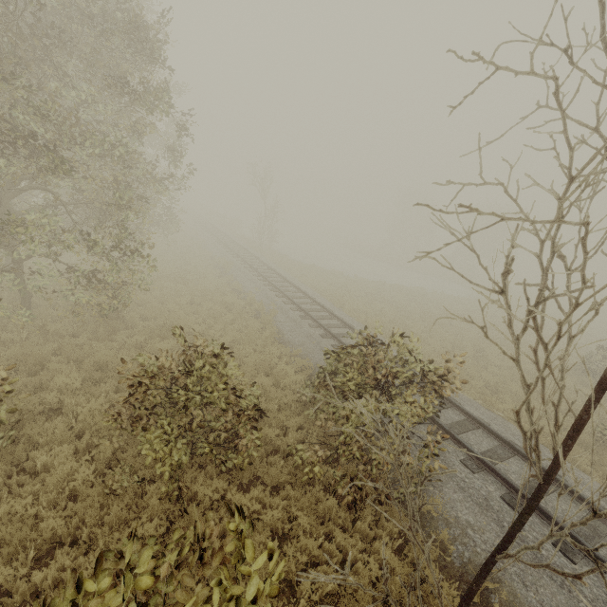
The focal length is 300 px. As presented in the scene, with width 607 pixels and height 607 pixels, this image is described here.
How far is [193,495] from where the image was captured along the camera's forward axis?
5.86 meters

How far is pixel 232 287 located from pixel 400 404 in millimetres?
13455

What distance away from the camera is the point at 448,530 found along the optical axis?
613cm

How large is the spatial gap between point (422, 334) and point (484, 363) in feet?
11.4

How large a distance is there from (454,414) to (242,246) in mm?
23543

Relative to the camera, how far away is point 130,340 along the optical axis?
395 inches

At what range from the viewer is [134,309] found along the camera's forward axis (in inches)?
495

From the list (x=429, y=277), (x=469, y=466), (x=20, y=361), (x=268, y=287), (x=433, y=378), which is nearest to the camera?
(x=433, y=378)

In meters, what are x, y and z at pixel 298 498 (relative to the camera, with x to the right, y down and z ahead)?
(-0.11, 3.96, 6.16)

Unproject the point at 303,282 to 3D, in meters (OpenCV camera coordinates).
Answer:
(-0.04, -1.64, 23.28)

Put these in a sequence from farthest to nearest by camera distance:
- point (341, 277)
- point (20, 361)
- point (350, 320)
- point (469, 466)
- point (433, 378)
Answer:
point (341, 277), point (350, 320), point (20, 361), point (469, 466), point (433, 378)

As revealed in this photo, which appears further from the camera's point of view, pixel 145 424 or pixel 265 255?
pixel 265 255

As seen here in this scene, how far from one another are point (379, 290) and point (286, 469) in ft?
67.1

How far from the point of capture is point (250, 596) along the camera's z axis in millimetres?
2152

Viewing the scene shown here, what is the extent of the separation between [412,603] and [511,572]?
2076mm

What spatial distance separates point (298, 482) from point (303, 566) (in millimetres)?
1356

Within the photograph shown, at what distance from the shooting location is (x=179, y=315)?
43.4 feet

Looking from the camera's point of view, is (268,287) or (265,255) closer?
(268,287)

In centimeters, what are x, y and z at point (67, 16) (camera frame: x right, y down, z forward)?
(-580, -706, 746)

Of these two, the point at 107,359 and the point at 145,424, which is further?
the point at 107,359

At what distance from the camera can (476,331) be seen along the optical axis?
66.8ft

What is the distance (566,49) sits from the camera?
2418 millimetres

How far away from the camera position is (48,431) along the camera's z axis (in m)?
6.21
